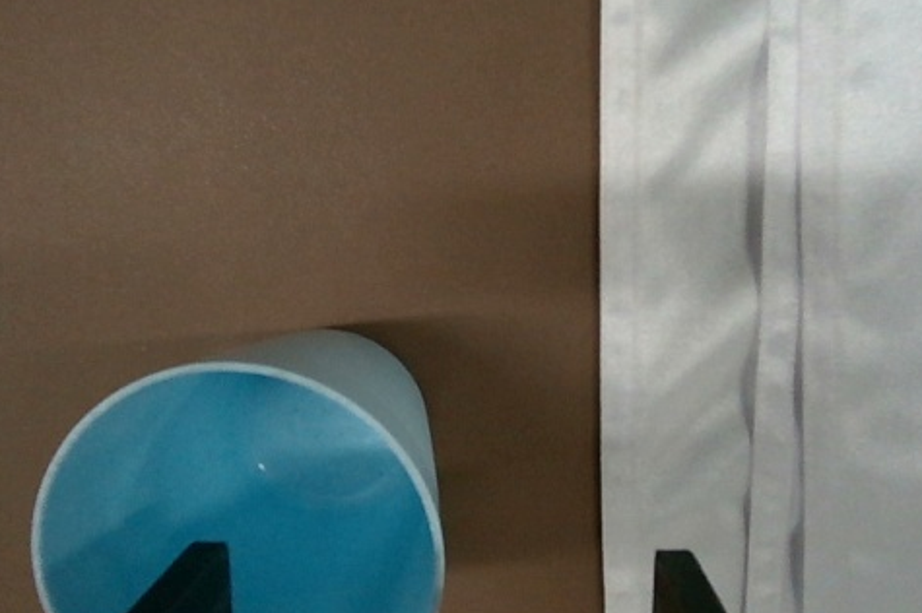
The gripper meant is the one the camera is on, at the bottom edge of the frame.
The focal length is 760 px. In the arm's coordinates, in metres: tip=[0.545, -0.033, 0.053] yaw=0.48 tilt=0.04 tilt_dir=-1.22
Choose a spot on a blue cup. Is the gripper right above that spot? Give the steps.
Blue cup: at (282, 449)
Going straight down, the gripper lands at: (442, 585)
Error right in the image ≈ -0.049 m
Error up in the image ≈ 0.013 m
Image right, in the arm's axes = (cos(yaw), sin(yaw)) = (cos(0.48), sin(0.48)) = (0.887, 0.462)
Image up, in the arm's axes = (-sin(yaw), cos(yaw)) = (-0.462, 0.887)
Move = error right · image right + error up · image up = -0.049 · (0.887, 0.462) + 0.013 · (-0.462, 0.887) = (-0.049, -0.011) m
Target = tip + move = (0.545, -0.033) + (-0.049, -0.011) = (0.496, -0.044) m
Length of the move = √((-0.049)² + (-0.011)²) = 0.050 m
Lined up (within 0.02 m)? 0.050 ≥ 0.02, so no
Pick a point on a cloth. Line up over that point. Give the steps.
Cloth: at (853, 20)
Going straight down, the gripper lands at: (442, 585)
Error right in the image ≈ 0.109 m
Error up in the image ≈ 0.130 m
Image right, in the arm's axes = (cos(yaw), sin(yaw)) = (cos(0.48), sin(0.48)) = (0.887, 0.462)
Image up, in the arm's axes = (-sin(yaw), cos(yaw)) = (-0.462, 0.887)
Move = error right · image right + error up · image up = 0.109 · (0.887, 0.462) + 0.130 · (-0.462, 0.887) = (0.037, 0.166) m
Target = tip + move = (0.545, -0.033) + (0.037, 0.166) = (0.582, 0.133) m
Length of the move = √(0.037² + 0.166²) = 0.170 m
Lined up before the move (within 0.02 m)? 0.170 ≥ 0.02, so no
